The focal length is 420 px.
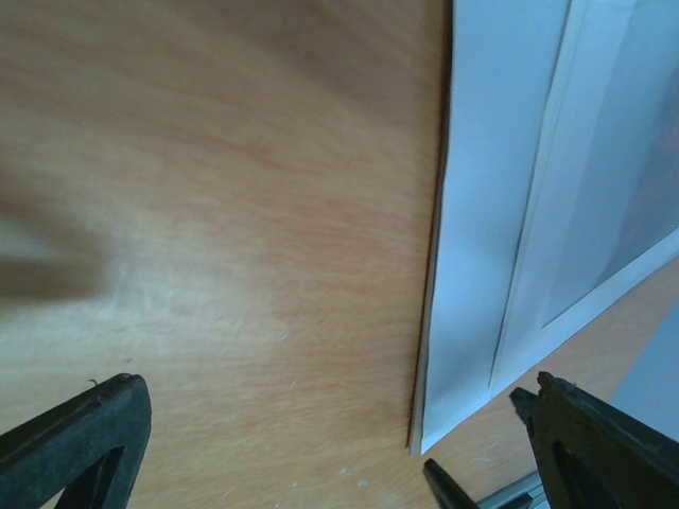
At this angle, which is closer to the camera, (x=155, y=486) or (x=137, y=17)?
(x=137, y=17)

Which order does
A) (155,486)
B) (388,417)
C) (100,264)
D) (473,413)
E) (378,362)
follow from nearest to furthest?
(100,264) < (155,486) < (378,362) < (388,417) < (473,413)

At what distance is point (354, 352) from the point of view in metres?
0.188

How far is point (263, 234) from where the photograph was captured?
13.2 centimetres

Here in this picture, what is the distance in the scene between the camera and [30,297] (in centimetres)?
10.1

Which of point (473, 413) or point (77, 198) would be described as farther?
point (473, 413)

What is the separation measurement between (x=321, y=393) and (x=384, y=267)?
0.065 metres

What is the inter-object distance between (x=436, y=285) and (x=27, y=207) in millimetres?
163

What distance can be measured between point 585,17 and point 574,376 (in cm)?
37.6

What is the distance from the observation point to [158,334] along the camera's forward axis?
0.126m

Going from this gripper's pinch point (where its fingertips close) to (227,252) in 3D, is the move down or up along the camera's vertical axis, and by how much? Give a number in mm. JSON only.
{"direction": "up", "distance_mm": 33}

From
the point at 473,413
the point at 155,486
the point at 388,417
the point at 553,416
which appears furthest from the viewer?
the point at 473,413

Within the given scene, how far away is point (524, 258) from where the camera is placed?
0.243m

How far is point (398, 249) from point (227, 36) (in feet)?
0.340

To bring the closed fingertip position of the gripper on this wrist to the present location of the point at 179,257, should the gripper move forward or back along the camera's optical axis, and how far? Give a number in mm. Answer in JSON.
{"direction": "forward", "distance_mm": 23}

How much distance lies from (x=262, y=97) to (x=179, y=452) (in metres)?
0.128

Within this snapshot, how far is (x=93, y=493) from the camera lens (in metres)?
0.078

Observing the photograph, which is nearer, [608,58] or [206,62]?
[206,62]

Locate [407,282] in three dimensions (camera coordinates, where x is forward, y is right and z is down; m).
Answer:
(0.188, 0.032, 0.014)

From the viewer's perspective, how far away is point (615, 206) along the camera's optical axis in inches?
11.34

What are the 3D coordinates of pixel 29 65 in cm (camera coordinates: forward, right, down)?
(8.2, -6.1, -3.7)

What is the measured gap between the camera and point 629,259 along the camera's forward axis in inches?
14.30

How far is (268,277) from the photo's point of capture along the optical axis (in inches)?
5.53

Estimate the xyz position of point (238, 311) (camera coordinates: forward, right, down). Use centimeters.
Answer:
(13.9, -3.3, 2.0)

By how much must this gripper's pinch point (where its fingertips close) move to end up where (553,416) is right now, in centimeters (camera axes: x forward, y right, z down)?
(-1.2, 4.3, 0.0)

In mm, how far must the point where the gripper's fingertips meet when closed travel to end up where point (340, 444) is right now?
138

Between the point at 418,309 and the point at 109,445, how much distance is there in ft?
0.488
